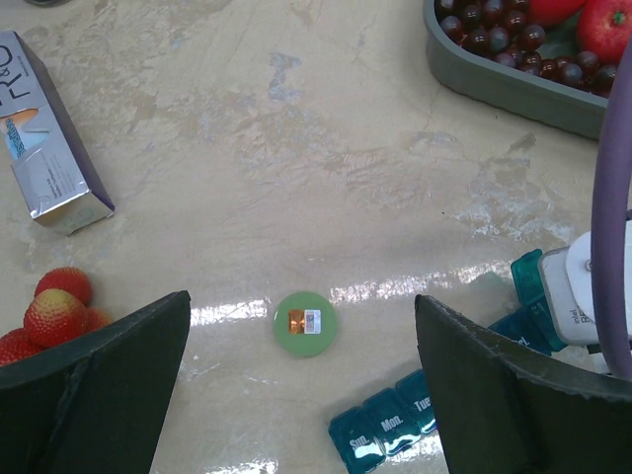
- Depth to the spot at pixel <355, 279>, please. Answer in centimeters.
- 32.0 centimeters
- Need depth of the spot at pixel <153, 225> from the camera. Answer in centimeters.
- 33.3 centimeters
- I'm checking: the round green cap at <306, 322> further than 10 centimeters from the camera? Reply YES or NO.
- YES
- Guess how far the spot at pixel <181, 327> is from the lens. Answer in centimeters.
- 13.7 centimeters
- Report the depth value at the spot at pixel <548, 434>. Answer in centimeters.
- 6.3 centimeters
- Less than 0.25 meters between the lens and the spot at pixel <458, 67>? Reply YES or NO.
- NO
